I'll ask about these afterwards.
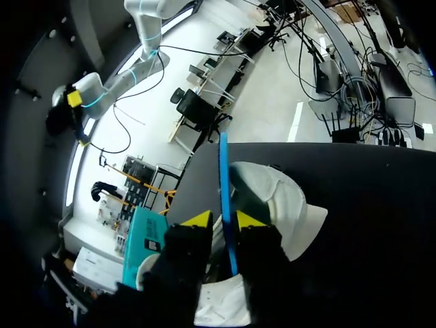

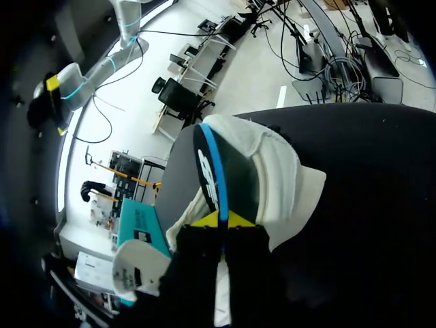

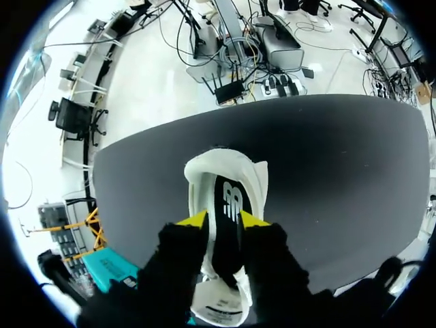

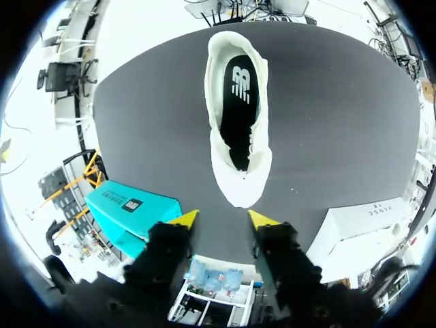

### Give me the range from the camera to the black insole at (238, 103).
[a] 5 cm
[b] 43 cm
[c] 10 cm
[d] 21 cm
d

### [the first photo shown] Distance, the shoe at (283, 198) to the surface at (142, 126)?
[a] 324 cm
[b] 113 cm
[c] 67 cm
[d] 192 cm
a

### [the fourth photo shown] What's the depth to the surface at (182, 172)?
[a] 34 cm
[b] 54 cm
a

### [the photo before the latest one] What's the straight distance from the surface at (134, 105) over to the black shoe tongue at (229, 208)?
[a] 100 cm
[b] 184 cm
b

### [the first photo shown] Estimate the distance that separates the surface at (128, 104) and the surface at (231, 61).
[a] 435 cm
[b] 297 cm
b

